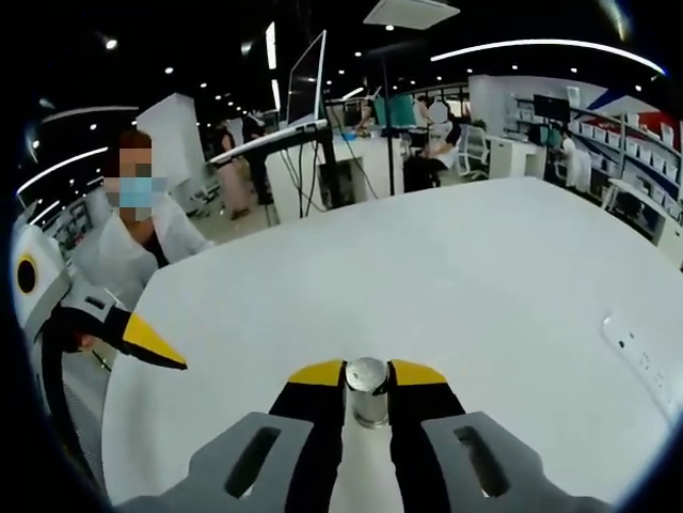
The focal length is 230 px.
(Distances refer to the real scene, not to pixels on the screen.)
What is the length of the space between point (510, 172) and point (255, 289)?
10.837ft

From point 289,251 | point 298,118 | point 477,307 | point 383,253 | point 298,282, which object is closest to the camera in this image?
point 477,307

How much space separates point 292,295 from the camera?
24.0 cm

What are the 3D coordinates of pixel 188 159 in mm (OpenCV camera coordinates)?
(-2832, -1720, 2769)

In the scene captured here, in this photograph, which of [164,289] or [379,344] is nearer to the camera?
[379,344]

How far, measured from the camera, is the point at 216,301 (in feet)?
0.792

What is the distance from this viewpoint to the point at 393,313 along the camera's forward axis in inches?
8.04

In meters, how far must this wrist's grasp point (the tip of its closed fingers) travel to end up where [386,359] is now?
0.047

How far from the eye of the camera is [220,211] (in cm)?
317.1

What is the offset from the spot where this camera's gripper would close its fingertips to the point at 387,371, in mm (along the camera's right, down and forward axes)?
(12, -8, -25)

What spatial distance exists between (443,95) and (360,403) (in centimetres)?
560.9

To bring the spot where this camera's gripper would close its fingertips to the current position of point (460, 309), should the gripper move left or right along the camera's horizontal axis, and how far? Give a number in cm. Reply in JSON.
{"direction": "right", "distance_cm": 9.6}

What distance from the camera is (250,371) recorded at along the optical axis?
16.2 cm

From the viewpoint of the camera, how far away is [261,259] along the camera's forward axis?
0.313 metres

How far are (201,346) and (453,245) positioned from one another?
33.0cm

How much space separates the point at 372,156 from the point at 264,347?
1.887 m

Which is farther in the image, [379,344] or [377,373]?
[379,344]

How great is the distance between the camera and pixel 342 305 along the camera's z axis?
0.723 ft

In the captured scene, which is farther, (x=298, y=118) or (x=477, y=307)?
(x=298, y=118)

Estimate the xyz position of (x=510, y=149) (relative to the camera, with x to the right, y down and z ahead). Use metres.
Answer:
(2.083, -1.504, 2.231)

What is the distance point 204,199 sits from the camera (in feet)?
10.452

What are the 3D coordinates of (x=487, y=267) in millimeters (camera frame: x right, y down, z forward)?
(158, 8, 240)

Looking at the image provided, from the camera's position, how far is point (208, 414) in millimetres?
123

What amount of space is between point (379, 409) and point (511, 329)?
0.142m

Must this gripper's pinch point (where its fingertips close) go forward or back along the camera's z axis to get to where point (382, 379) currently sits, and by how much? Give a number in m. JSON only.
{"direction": "back", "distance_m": 0.030}

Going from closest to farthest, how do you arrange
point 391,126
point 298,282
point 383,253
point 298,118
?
point 298,282 → point 383,253 → point 298,118 → point 391,126

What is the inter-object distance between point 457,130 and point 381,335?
2.426 m
